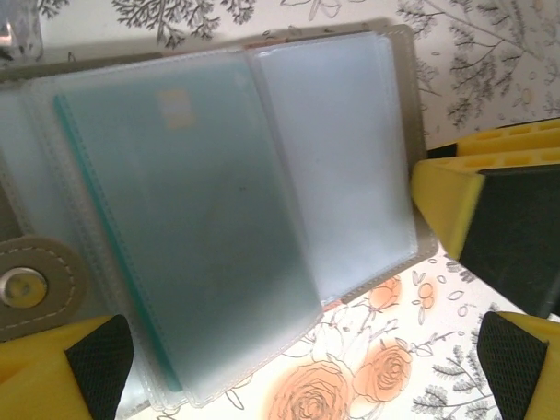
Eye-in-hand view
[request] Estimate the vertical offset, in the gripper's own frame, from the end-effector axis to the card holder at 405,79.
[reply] up by 5.1 centimetres
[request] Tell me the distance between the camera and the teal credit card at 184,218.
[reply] 10.4 centimetres
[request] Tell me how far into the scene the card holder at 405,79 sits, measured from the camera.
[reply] 15.5 centimetres
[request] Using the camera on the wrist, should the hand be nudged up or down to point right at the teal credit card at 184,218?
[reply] up
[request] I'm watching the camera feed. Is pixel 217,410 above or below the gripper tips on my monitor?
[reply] below
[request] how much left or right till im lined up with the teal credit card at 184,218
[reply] left by 3.5 centimetres
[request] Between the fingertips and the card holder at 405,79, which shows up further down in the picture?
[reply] the fingertips
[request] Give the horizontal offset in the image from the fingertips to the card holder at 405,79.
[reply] right by 4.5 centimetres
